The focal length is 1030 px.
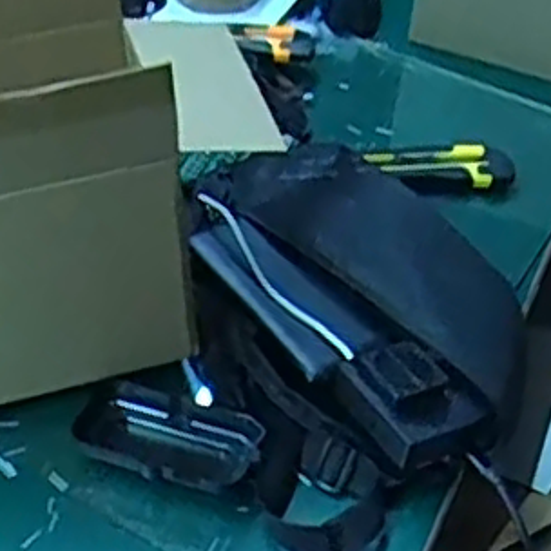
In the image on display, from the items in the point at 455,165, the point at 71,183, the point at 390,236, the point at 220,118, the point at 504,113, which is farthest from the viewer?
the point at 504,113

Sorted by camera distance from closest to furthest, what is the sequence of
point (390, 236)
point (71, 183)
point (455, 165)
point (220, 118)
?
1. point (71, 183)
2. point (220, 118)
3. point (390, 236)
4. point (455, 165)

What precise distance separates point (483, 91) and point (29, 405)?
490mm

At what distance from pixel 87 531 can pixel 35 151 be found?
22.0 cm

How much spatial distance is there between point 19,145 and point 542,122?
52.3 cm

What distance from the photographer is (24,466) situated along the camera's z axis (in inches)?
23.66

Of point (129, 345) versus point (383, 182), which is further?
point (383, 182)

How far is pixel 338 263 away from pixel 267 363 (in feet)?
0.322

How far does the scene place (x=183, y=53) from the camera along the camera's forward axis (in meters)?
0.574

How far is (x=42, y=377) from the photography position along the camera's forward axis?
607 millimetres

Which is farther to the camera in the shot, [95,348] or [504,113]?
[504,113]

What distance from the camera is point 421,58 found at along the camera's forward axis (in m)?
0.926

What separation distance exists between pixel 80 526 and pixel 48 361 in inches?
3.86

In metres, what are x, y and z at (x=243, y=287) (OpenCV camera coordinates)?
(-0.021, 0.008, 0.681)

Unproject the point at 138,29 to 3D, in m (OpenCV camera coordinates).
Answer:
(-0.076, -0.135, 0.578)

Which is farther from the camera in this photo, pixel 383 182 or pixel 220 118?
pixel 383 182

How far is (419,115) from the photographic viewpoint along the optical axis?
907mm

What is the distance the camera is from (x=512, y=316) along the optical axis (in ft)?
2.327

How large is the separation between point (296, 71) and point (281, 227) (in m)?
0.219

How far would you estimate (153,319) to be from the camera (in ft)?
1.951

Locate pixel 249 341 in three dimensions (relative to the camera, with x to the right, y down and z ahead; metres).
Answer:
(-0.016, 0.040, 0.620)

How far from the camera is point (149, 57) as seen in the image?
0.573 m

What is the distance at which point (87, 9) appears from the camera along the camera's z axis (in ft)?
1.870
